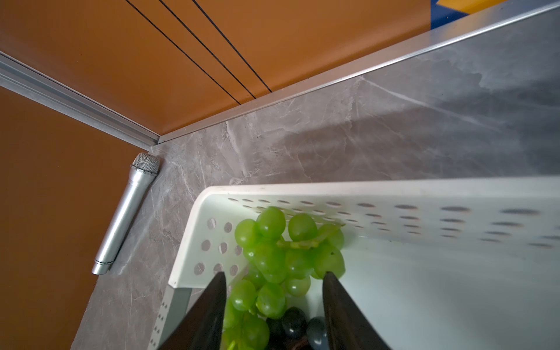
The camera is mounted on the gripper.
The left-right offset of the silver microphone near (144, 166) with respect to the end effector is 26 cm to the left.
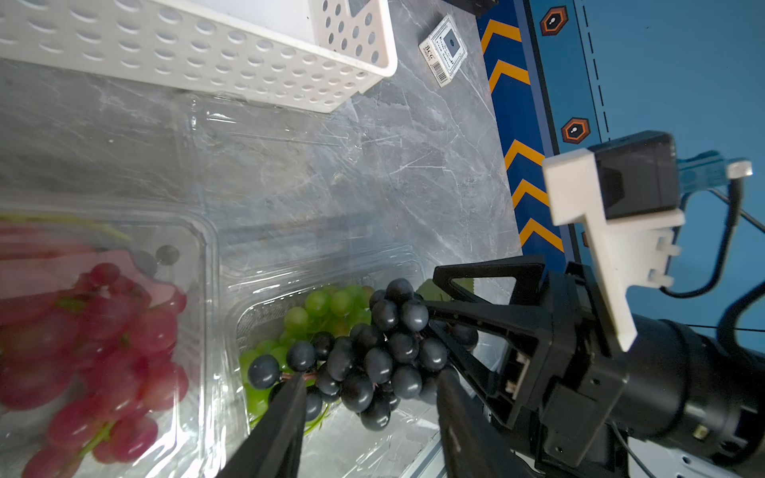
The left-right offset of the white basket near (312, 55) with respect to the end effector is 4 cm to the left.
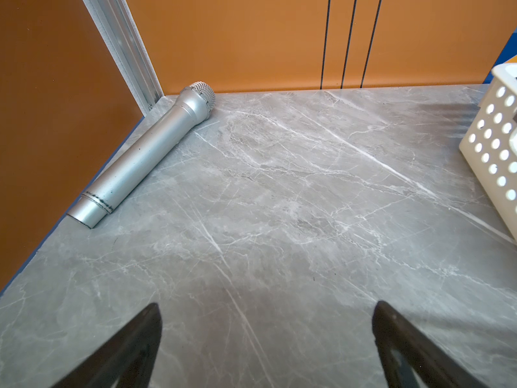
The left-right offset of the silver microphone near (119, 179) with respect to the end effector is 16 cm to the left.
